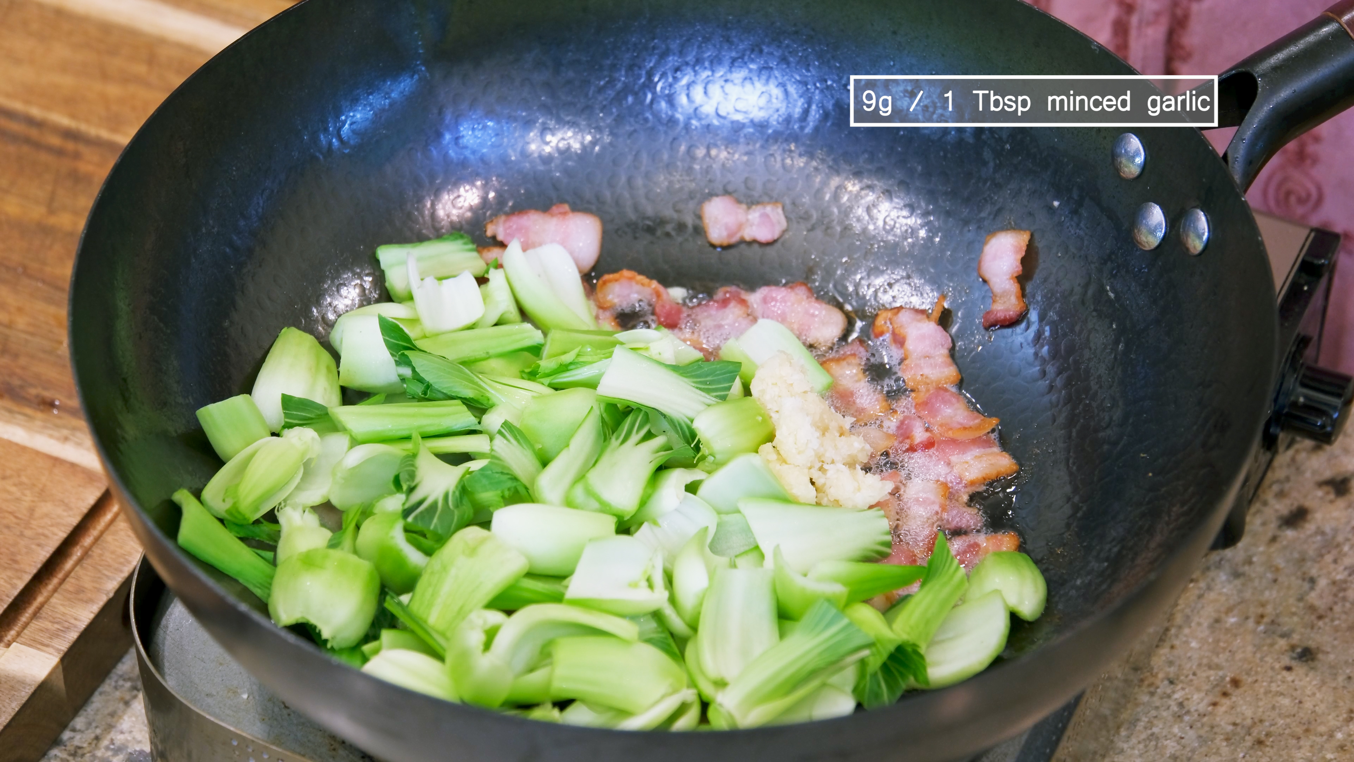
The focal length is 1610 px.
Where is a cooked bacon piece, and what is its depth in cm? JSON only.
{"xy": [551, 232], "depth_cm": 53.8}
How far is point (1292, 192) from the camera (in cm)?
60.2
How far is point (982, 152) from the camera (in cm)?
52.2
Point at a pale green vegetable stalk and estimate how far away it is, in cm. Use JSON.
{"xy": [817, 532], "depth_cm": 41.6}
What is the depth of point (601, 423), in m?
0.45
